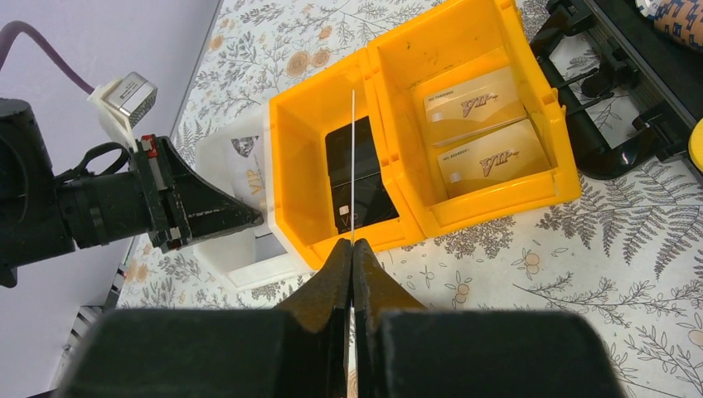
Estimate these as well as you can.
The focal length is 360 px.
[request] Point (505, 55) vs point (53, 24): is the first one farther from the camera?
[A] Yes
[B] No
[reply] B
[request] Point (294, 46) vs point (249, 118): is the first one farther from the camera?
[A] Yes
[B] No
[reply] A
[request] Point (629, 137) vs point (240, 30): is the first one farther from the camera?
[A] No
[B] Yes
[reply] A
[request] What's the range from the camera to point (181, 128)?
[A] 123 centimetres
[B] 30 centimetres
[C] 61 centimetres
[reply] C
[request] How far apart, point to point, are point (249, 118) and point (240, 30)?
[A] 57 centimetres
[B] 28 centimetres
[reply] B
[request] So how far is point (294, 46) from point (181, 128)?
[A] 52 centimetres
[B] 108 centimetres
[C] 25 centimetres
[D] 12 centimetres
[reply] C
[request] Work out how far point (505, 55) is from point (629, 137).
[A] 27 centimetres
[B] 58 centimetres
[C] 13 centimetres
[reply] C
